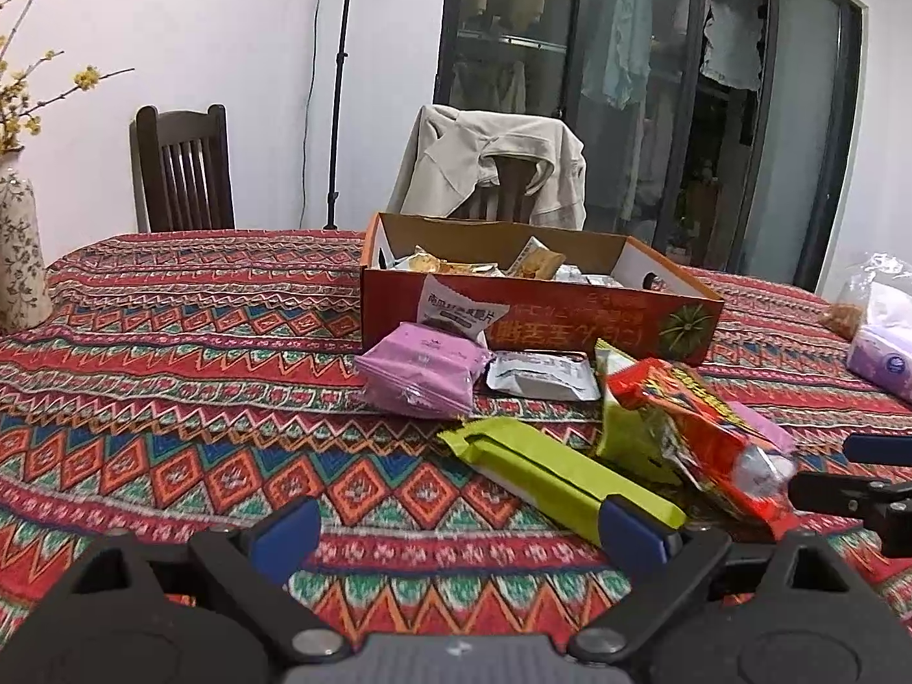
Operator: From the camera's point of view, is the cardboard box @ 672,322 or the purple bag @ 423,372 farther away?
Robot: The cardboard box is farther.
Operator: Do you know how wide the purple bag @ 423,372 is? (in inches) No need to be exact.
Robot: The purple bag @ 423,372: about 3 inches.
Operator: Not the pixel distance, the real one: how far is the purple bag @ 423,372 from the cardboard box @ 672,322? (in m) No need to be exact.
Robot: I'd say 0.25 metres.
